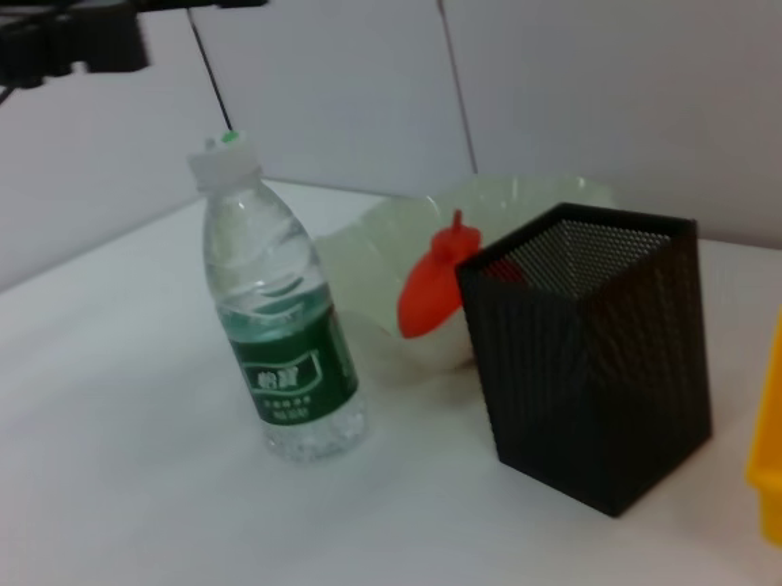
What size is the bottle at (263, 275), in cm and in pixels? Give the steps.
Actual size ≈ 17.7 cm
Edge pixels: (214, 140), (329, 454)
Size in pixels = √((329 − 214)² + (454 − 140)²) = 334 px
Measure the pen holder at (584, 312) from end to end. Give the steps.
Actual size ≈ 13.8 cm
Edge pixels: (573, 206), (597, 507)
Size in pixels = √((597 − 573)² + (507 − 206)²) = 302 px
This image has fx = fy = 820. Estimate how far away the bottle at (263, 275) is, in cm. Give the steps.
Depth = focal length × actual size ÷ size in pixels = 820 × 17.7 ÷ 334 = 43.5 cm
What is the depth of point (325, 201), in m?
0.849
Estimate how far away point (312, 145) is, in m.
0.873
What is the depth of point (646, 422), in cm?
35.2
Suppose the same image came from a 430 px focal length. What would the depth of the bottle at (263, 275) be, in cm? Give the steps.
Depth = focal length × actual size ÷ size in pixels = 430 × 17.7 ÷ 334 = 22.8 cm
